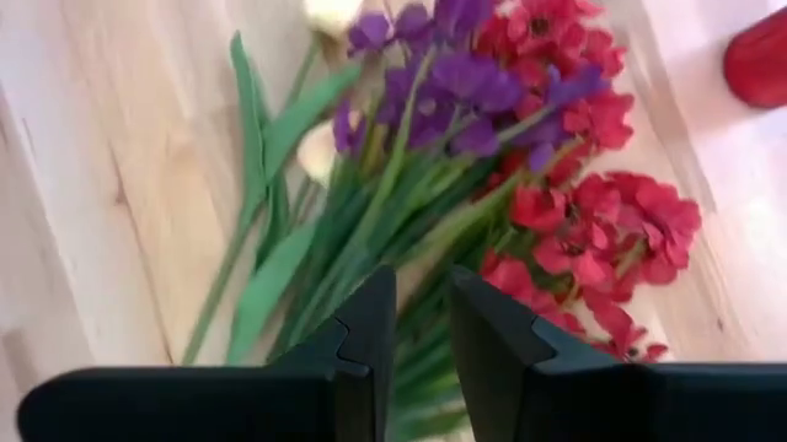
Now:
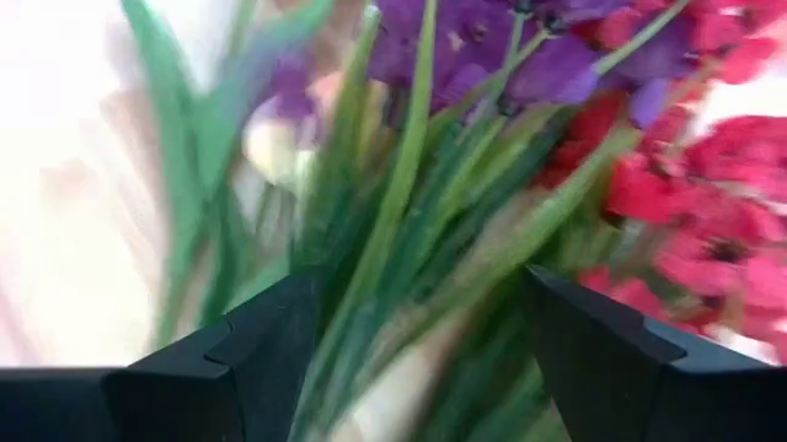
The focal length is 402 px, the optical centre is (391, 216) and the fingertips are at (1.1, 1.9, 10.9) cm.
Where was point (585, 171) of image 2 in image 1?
[498, 194]
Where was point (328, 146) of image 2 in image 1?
[347, 161]
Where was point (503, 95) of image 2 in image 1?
[448, 145]
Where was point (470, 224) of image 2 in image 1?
[428, 215]
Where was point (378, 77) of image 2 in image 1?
[382, 122]
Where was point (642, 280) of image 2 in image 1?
[524, 264]
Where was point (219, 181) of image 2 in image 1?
[276, 173]
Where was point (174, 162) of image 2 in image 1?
[251, 158]
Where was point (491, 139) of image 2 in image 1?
[440, 168]
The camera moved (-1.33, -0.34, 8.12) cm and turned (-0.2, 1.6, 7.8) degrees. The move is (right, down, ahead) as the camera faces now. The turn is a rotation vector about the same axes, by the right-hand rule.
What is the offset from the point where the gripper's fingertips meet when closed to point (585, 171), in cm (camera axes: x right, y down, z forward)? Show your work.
Match in image 1: (498, 194)
Lens distortion: small
Corrected for the turn = (498, 194) rotated by (0.2, -1.6, -7.8) degrees = (482, 179)
Shift in x = 482 − 585 = -103 px
Pixels from centre = 482 − 391 = 91 px
Depth = (focal length × move right − pixels from centre × move ahead) ÷ shift = (402 × (-1.33) − 91 × 8.12) ÷ (-103) = (-534.66 − 738.92) ÷ (-103) = -1273.58 ÷ (-103) = 12.4 cm
Right of the camera = (x − centre x) × depth ÷ focal length = (585 − 391) × 12.4 ÷ 402 = 6.0 cm
Down from the camera = (y − centre y) × depth ÷ focal length = (171 − 216) × 12.4 ÷ 402 = -1.4 cm
Offset = (right, down, depth) − fingertips = (6.0, -1.4, 12.4) − (1.1, 1.9, 10.9) = (4.9, -3.3, 1.5) cm
Is that point where the fingertips would close? no
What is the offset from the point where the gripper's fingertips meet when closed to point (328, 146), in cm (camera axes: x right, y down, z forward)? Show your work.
Match in image 1: (347, 161)
Lens distortion: small
Corrected for the turn = (347, 161) rotated by (0.2, -1.6, -7.8) degrees = (328, 167)
Shift in y = 167 − 146 = 21 px
Pixels from centre = 167 − 216 = -49 px
Depth = (focal length × move down − pixels from centre × move ahead) ÷ shift = (402 × (-0.34) − (-49) × 8.12) ÷ 21 = (-136.68 − (-397.88)) ÷ 21 = 261.2 ÷ 21 = 12.4 cm
Right of the camera = (x − centre x) × depth ÷ focal length = (328 − 391) × 12.4 ÷ 402 = -1.9 cm
Down from the camera = (y − centre y) × depth ÷ focal length = (146 − 216) × 12.4 ÷ 402 = -2.2 cm
Offset = (right, down, depth) − fingertips = (-1.9, -2.2, 12.4) − (1.1, 1.9, 10.9) = (-3.0, -4.1, 1.5) cm
Is that point where the fingertips would close? no
